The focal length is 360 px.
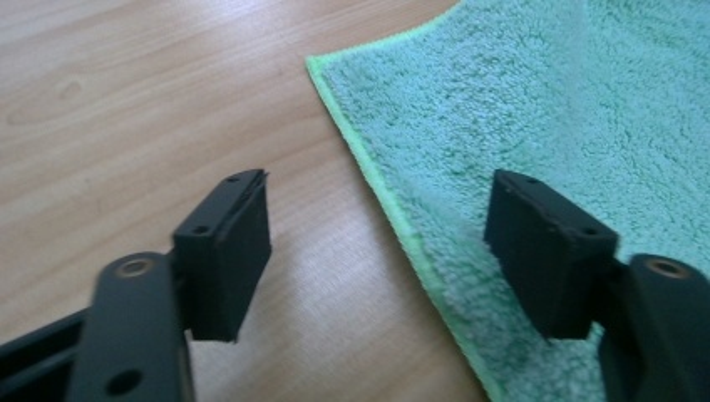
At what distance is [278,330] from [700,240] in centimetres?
12.9

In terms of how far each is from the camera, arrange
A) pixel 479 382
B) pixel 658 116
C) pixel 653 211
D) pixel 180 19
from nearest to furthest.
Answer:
pixel 479 382 → pixel 653 211 → pixel 658 116 → pixel 180 19

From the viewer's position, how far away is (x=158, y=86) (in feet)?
0.486

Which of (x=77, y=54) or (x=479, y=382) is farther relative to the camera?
(x=77, y=54)

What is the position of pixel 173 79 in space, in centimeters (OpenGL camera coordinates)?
(-7.6, 5.1, -15.0)

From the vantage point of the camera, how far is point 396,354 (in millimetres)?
108

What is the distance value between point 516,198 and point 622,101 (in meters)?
0.095

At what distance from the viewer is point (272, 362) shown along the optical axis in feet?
0.346

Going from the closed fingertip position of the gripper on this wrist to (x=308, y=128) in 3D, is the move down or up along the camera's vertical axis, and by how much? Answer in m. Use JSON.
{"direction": "up", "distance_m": 0.030}

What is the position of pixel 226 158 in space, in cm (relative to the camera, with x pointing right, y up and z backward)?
(-4.8, 1.6, -13.4)

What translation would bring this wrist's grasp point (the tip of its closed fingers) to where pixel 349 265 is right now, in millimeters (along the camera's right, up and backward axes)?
(-12, -19, -7)

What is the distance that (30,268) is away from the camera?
115mm

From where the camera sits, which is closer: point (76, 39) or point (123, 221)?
point (123, 221)

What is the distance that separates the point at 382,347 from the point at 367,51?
11.9cm

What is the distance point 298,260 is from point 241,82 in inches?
3.18

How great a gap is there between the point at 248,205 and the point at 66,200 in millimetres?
85

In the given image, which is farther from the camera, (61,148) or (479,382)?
(61,148)

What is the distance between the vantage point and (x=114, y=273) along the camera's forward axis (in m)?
0.068

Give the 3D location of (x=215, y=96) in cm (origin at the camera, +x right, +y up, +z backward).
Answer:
(-5.7, 4.3, -14.7)

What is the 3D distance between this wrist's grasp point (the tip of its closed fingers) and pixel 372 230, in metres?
0.015

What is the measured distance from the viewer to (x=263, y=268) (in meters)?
0.112

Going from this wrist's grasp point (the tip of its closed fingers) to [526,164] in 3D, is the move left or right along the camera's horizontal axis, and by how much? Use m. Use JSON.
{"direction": "right", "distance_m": 0.048}

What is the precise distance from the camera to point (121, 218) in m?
0.123

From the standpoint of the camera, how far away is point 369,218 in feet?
0.411

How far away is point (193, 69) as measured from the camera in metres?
0.153

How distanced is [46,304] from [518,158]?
0.158 m

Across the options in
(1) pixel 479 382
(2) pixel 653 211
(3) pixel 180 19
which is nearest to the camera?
(1) pixel 479 382
